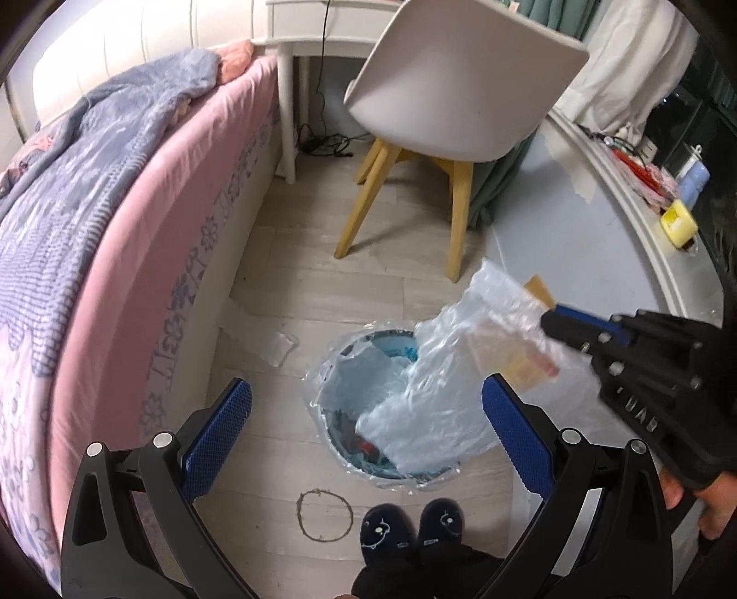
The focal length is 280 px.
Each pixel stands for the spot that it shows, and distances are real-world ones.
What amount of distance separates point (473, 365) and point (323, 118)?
53.20 inches

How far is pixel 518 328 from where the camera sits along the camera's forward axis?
6.52 inches

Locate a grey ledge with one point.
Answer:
[662, 244]

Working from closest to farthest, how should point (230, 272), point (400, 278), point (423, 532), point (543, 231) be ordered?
point (423, 532), point (543, 231), point (230, 272), point (400, 278)

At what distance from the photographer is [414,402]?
0.712 feet

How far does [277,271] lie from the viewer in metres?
0.857

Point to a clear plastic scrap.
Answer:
(277,346)

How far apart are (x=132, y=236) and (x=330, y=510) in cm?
72.6

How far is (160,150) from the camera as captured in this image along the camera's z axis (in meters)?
0.421

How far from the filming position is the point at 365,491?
1.936ft

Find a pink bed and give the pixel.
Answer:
[115, 258]

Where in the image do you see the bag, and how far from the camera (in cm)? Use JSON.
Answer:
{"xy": [442, 392], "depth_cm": 20.8}

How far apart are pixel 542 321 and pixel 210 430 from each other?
0.589 ft

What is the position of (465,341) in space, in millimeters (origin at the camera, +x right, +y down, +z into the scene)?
(75, 33, 205)

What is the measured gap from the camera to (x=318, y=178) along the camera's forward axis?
42.97 inches

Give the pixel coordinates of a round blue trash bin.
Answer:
(415, 472)

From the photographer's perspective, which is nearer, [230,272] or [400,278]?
[230,272]

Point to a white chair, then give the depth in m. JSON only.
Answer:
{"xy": [461, 79], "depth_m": 0.360}

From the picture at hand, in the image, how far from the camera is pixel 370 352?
17.88 inches

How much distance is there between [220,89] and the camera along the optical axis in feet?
1.928

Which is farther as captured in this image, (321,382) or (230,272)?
(230,272)

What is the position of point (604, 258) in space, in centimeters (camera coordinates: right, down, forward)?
(51.0, -8.7, 44.1)

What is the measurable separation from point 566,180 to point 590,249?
209 millimetres
